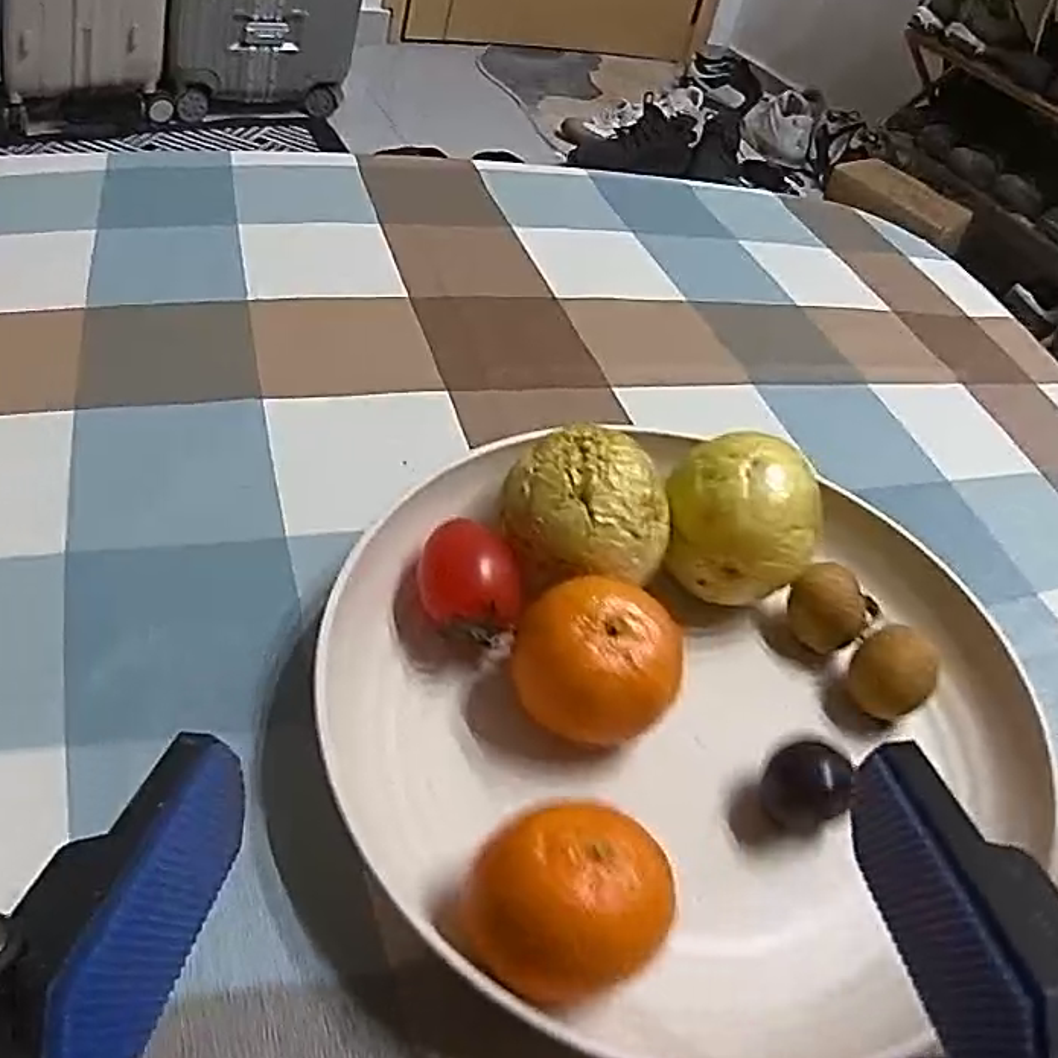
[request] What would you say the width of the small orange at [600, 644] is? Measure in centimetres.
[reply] Best guess: 4.0 cm.
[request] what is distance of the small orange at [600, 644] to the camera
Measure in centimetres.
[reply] It's 21.2 cm away.
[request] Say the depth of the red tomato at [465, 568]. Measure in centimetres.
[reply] 23.2 cm, roughly.
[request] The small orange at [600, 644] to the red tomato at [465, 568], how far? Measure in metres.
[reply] Roughly 0.041 m.
